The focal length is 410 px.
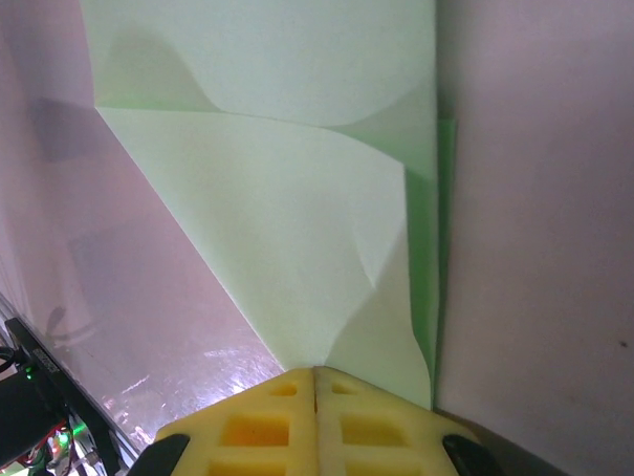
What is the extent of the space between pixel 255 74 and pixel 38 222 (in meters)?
0.20

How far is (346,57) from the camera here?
0.200 feet

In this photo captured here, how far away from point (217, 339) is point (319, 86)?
83 mm

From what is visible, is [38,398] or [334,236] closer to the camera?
[334,236]

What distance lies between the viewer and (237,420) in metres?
0.07

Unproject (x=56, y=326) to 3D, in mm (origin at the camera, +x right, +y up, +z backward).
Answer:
(-179, -61, -277)

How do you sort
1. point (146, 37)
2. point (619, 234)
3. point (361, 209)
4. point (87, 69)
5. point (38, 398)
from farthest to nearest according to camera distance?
point (38, 398)
point (87, 69)
point (146, 37)
point (361, 209)
point (619, 234)

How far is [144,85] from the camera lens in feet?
0.33

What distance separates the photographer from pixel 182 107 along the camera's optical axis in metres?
0.09

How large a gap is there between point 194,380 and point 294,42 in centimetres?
12.1

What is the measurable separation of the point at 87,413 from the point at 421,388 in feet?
1.01

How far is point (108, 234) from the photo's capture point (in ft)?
0.49

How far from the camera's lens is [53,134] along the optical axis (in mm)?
152

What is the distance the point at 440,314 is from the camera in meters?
0.07

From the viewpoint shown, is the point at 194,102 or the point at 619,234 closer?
the point at 619,234

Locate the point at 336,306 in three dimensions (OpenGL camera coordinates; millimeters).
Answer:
(4, -14, -81)

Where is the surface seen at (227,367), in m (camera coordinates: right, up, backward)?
(-0.027, -0.039, -0.124)

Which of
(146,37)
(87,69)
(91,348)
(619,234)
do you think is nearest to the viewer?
(619,234)

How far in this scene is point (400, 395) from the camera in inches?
3.05

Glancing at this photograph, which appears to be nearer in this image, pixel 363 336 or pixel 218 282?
pixel 363 336

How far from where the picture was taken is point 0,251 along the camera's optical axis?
323 millimetres

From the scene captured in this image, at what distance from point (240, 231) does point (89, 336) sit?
0.18 metres

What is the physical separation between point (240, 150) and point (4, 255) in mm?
325
